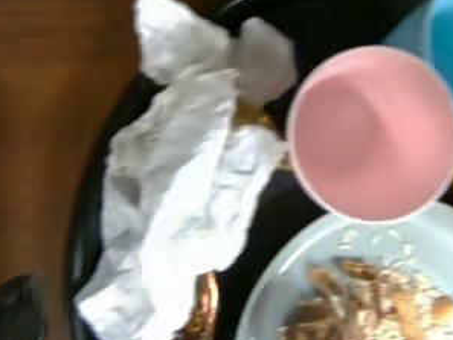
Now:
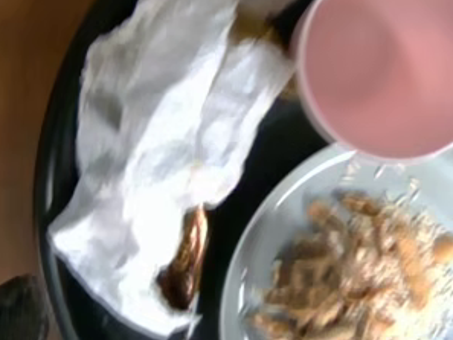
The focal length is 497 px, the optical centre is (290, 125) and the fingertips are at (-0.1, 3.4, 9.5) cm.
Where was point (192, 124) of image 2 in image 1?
[201, 198]
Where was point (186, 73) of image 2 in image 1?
[195, 156]
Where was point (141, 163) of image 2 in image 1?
[158, 234]
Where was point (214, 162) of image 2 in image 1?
[220, 231]
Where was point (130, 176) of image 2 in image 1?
[148, 246]
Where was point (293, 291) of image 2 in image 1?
out of view
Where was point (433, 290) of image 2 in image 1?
out of view
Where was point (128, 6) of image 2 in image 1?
[146, 100]
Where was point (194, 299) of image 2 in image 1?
out of view
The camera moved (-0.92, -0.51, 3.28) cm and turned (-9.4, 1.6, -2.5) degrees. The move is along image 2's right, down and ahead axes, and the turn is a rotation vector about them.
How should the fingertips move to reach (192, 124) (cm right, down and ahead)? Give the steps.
In image 1: (201, 198)
Lens distortion: small
Corrected for the turn = (201, 198) rotated by (9.4, -1.6, 2.5) degrees = (186, 112)
Parallax in y = 112 - 124 = -12 px
Pixels from centre = 112 - 125 = -13 px
Depth = (focal length · move down - pixels from centre · move ahead) / parallax = (497 · (-0.51) - (-13) · 3.28) / (-12) = (-253.47 - (-42.64)) / (-12) = -210.83 / (-12) = 17.6 cm
Right of the camera = (x - centre x) · depth / focal length = (192 - 290) · 17.6 / 497 = -3.5 cm
Down from the camera = (y - centre y) · depth / focal length = (124 - 125) · 17.6 / 497 = 0.0 cm
Offset = (right, down, depth) - fingertips = (-3.5, 0.0, 17.6) - (-0.1, 3.4, 9.5) = (-3.4, -3.4, 8.1) cm
Is that point where the fingertips would close? no
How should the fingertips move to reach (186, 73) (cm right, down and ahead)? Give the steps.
In image 1: (195, 156)
Lens distortion: small
Corrected for the turn = (195, 156) rotated by (9.4, -1.6, 2.5) degrees = (181, 70)
Parallax in x = 181 - 186 = -5 px, too small to triangulate
Depth by eye ≈ 17.8 cm
Right of the camera = (x - centre x) · depth / focal length = (186 - 290) · 17.8 / 497 = -3.7 cm
Down from the camera = (y - centre y) · depth / focal length = (73 - 125) · 17.8 / 497 = -1.9 cm
Offset = (right, down, depth) - fingertips = (-3.7, -1.9, 17.8) - (-0.1, 3.4, 9.5) = (-3.6, -5.3, 8.3) cm
Is that point where the fingertips would close? no
